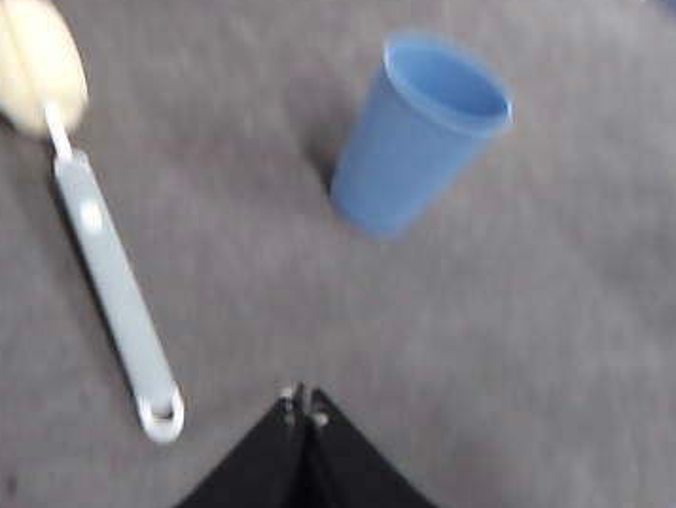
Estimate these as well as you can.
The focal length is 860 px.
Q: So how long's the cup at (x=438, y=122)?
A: 12.5 cm
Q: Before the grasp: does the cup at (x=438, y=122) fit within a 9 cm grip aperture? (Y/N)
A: Y
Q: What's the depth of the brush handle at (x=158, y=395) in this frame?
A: 39.4 cm
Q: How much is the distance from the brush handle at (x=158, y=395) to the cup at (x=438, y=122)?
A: 21.1 cm
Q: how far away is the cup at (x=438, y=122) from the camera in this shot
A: 47.3 cm
